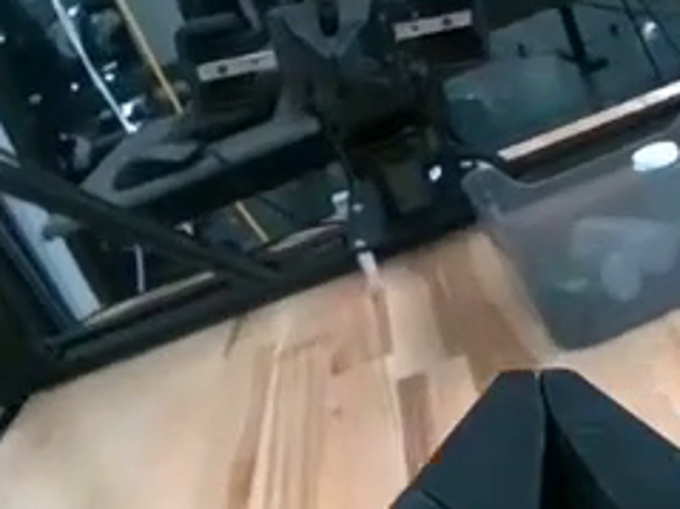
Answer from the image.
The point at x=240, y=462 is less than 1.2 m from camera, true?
yes
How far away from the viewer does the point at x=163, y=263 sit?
About 90.1 cm from the camera.
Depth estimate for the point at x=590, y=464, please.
It's 7.7 cm away.
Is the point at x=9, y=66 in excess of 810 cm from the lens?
no
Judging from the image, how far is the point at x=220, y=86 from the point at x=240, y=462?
Approximately 22.7 cm.
